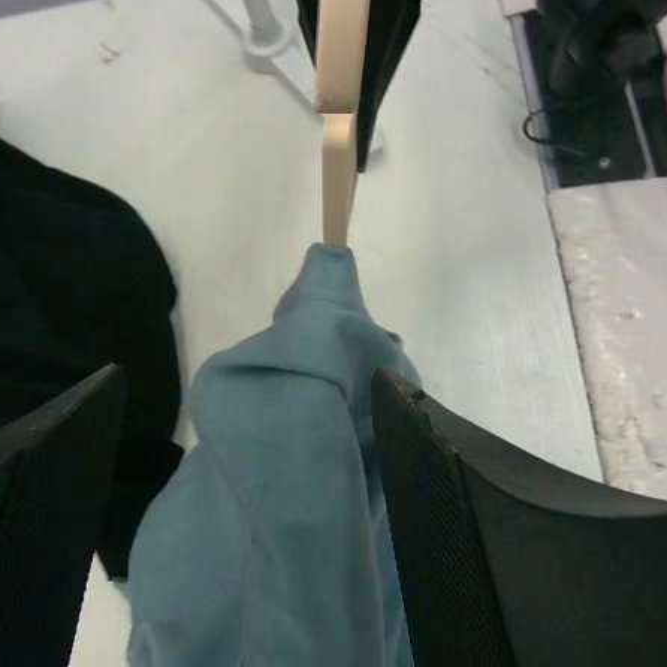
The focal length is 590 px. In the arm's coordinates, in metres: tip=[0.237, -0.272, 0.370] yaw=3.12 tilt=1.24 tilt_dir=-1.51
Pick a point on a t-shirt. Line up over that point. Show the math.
T-shirt: at (286, 473)
Spot straight below the gripper: (254, 420)
Offset right in the picture ~ 0.009 m
Offset up in the picture ~ -0.015 m
Picture right, in the arm's axes = (cos(yaw), sin(yaw)) = (cos(3.12), sin(3.12)) = (-1.000, 0.022)
Picture up, in the arm's axes = (-sin(yaw), cos(yaw)) = (-0.022, -1.000)
Move = offset right * picture right + offset up * picture up = 0.009 * (-1.000, 0.022) + (-0.015) * (-0.022, -1.000) = (-0.009, 0.015) m
New position = tip + move = (0.237, -0.272) + (-0.009, 0.015) = (0.228, -0.257) m
Distance to move = sqrt((-0.009)**2 + 0.015**2) = 0.017 m
Lined up before moving (within 0.02 m)? 0.017 < 0.02, so yes
